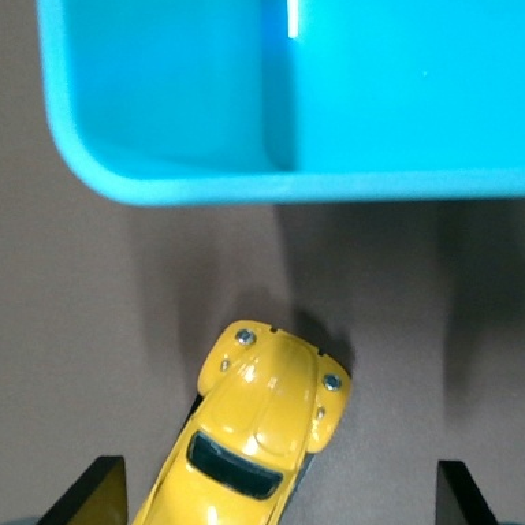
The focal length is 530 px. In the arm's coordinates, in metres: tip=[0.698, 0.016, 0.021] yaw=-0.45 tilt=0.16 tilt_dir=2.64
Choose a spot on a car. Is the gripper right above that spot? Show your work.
Car: pixel (242, 479)
Spot straight below the gripper: (285, 470)
Offset right in the image ≈ -0.012 m
Offset up in the image ≈ -0.001 m
Image right, in the arm's axes = (cos(yaw), sin(yaw)) = (cos(-0.45), sin(-0.45)) = (0.900, -0.435)
Image up, in the arm's axes = (-sin(yaw), cos(yaw)) = (0.435, 0.900)
Move = offset right · image right + offset up · image up = -0.012 · (0.900, -0.435) + (-0.001) · (0.435, 0.900) = (-0.011, 0.004) m
Goal = tip + move = (0.698, 0.016) + (-0.011, 0.004) = (0.687, 0.020) m
Length of the move = √((-0.011)² + 0.004²) = 0.012 m
Lined up (within 0.02 m)? 0.012 < 0.02, so yes
